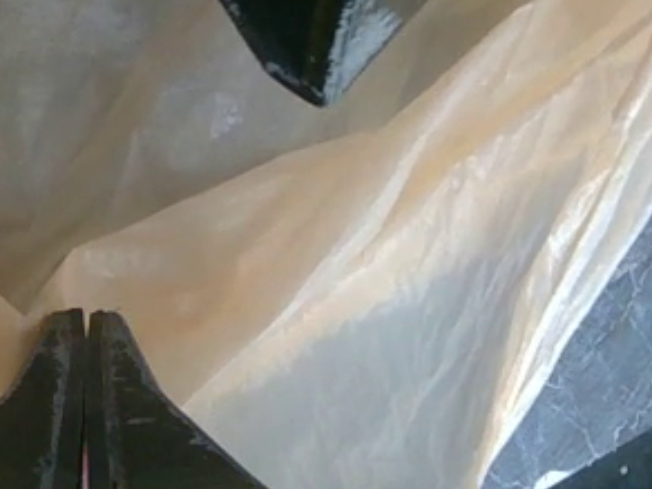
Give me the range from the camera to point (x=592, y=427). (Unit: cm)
approx. 26.5 cm
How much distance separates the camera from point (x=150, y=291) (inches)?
approx. 7.7 in
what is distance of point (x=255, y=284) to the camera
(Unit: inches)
approx. 7.8 in
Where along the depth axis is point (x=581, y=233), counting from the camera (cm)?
approx. 23.1 cm
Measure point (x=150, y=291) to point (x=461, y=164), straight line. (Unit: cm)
approx. 6.9 cm
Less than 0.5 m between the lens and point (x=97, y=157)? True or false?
true
